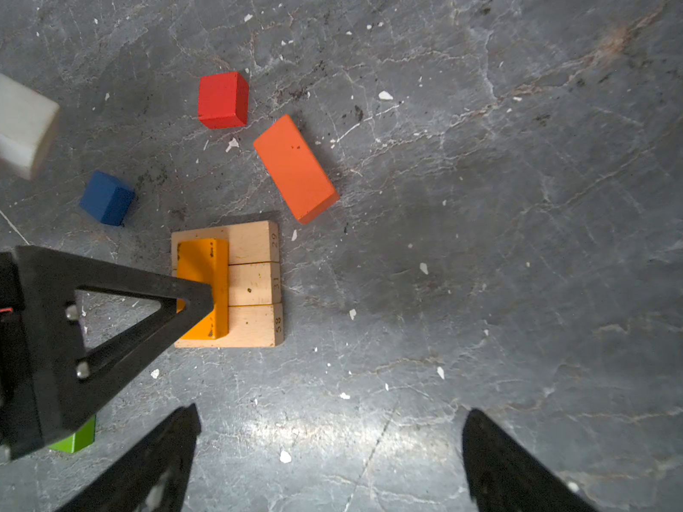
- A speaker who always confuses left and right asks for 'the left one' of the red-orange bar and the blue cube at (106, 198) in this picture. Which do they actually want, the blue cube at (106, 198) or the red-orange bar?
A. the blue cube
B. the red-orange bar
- B
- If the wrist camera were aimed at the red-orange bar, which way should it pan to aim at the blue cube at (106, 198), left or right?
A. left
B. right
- A
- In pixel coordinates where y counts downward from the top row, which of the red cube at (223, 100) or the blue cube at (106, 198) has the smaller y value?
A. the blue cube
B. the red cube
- B
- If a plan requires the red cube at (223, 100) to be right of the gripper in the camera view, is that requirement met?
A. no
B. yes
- A
